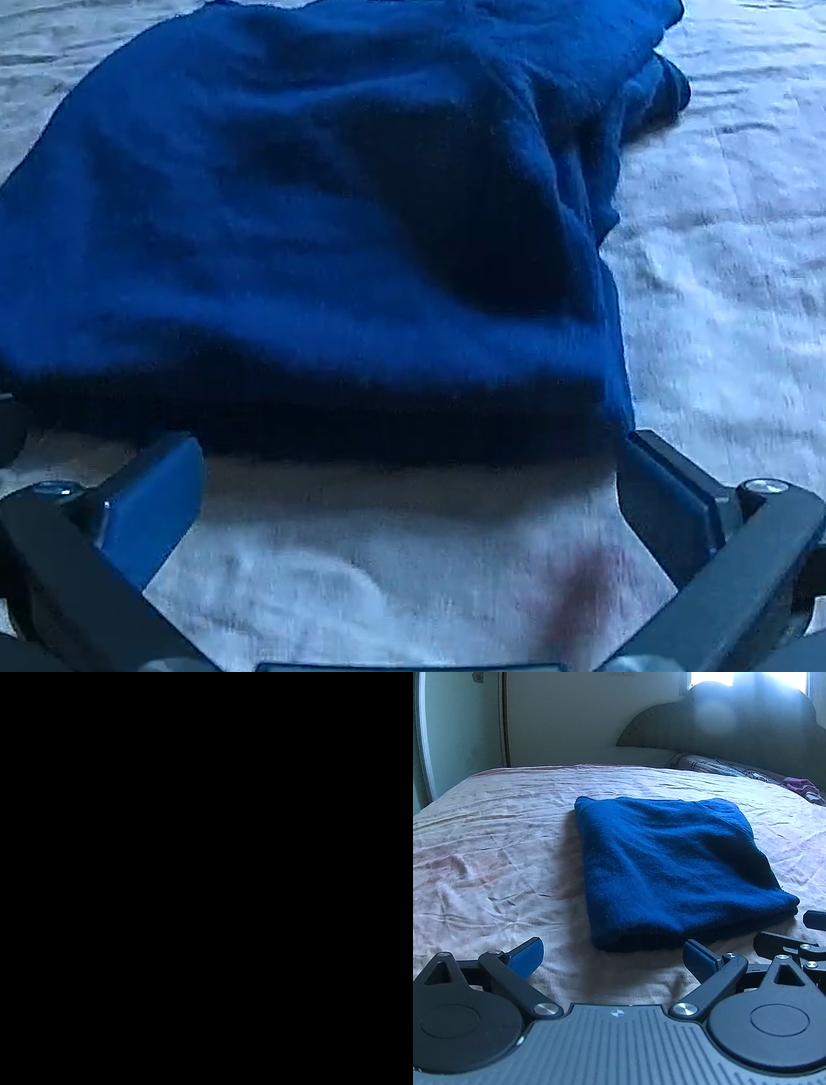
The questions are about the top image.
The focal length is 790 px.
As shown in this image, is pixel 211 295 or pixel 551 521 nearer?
pixel 551 521

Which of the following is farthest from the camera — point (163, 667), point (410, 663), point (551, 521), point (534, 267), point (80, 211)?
point (80, 211)

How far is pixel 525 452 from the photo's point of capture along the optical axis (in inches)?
6.90

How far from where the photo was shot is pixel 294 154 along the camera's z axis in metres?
0.24

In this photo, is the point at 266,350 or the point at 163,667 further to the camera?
the point at 266,350

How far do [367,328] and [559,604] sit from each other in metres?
0.08

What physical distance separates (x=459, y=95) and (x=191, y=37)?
13.6cm

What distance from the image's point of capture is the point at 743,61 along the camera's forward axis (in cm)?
32.5

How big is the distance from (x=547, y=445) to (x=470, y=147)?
0.09 metres

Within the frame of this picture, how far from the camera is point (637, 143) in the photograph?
273mm

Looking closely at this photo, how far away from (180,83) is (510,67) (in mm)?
129

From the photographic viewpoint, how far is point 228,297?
0.20m

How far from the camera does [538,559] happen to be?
15.8 centimetres

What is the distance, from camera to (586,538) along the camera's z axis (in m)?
0.16

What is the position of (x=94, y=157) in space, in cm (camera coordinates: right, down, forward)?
(-10.6, -5.8, 24.5)

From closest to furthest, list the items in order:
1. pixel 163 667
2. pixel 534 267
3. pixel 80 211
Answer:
pixel 163 667
pixel 534 267
pixel 80 211

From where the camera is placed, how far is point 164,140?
253 millimetres

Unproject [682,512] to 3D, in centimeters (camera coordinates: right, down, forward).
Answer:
(3.8, 2.5, 10.6)

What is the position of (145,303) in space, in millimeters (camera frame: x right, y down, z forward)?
(-70, -8, 201)

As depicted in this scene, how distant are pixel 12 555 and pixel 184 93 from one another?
0.749ft

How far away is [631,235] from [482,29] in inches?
3.41

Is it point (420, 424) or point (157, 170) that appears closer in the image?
point (420, 424)

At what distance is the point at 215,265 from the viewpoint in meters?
0.21
